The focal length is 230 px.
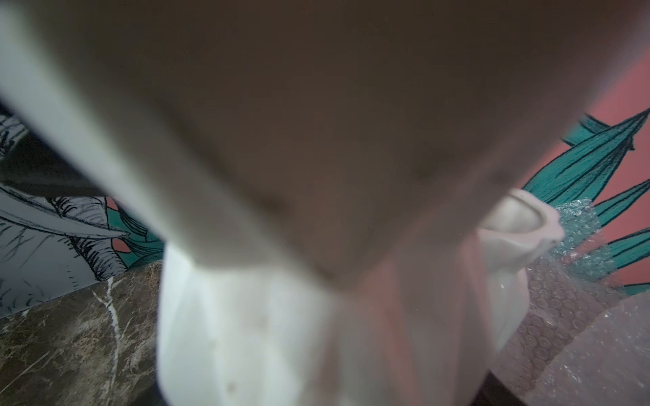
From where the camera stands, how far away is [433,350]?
0.180 feet

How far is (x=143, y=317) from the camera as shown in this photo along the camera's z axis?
271 mm

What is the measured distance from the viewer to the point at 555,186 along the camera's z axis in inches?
11.59

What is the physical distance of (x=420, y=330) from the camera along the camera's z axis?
5.6 cm

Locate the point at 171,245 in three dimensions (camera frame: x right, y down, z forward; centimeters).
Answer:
(-4.0, 0.9, 6.0)

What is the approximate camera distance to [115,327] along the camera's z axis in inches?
10.28

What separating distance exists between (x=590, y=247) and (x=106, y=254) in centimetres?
65.8

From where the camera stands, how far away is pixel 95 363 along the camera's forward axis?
230 mm

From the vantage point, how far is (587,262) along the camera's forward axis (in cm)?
25.5

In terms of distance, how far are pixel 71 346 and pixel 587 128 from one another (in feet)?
2.05

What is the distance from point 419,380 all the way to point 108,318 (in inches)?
14.30

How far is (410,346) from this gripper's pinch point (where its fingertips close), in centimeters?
5.1

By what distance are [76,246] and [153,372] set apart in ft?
0.80

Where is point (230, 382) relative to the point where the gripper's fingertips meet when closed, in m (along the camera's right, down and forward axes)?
(-0.019, -0.017, -0.049)

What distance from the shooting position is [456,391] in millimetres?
52

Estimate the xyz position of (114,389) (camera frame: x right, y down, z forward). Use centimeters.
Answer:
(-19.3, 15.8, 21.1)

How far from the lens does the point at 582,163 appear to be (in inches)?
10.80

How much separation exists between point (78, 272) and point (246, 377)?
46.7cm

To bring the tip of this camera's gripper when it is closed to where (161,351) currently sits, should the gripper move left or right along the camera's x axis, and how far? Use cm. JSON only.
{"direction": "left", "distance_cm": 3.5}

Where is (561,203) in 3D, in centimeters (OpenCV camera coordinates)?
(31.0, -0.6, 29.2)

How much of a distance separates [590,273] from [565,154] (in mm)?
136
